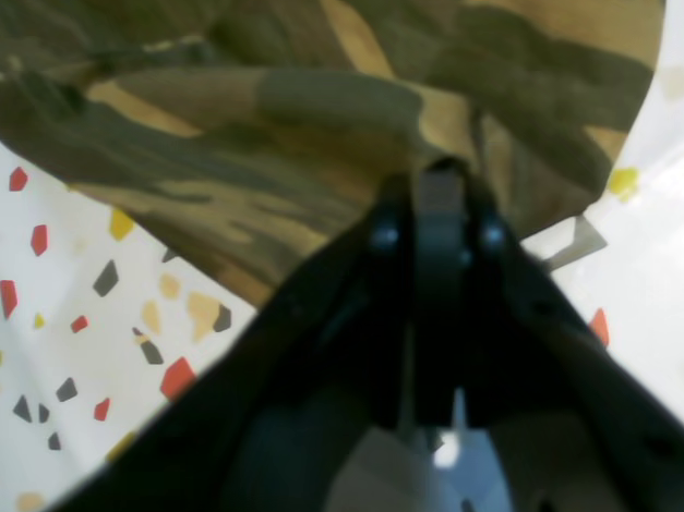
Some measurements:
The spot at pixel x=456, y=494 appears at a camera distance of 15 cm.
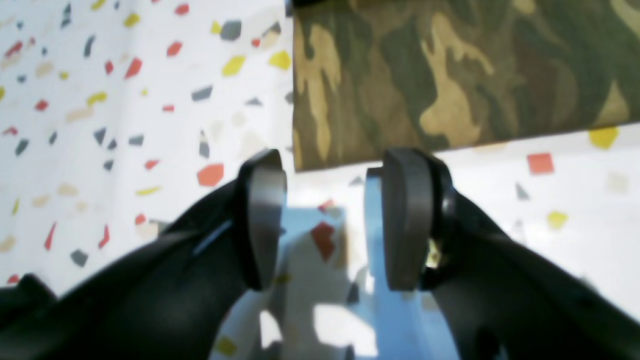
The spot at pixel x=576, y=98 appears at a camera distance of 12 cm.
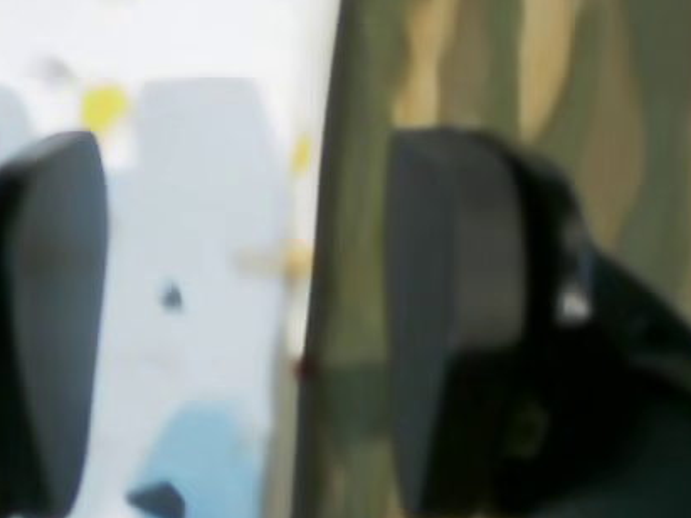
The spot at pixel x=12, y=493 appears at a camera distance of 9 cm.
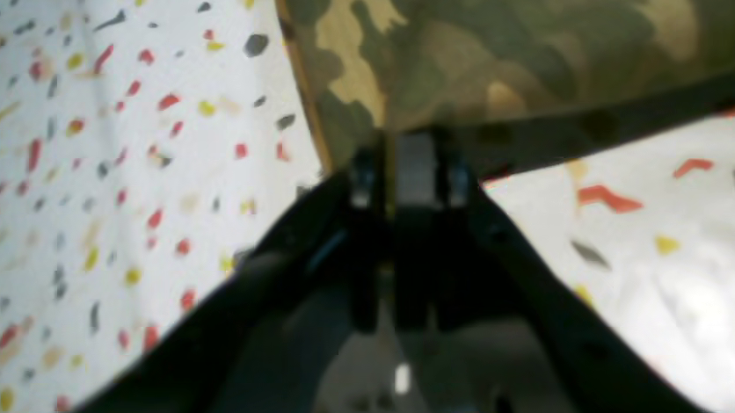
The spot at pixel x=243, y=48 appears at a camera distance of 24 cm.
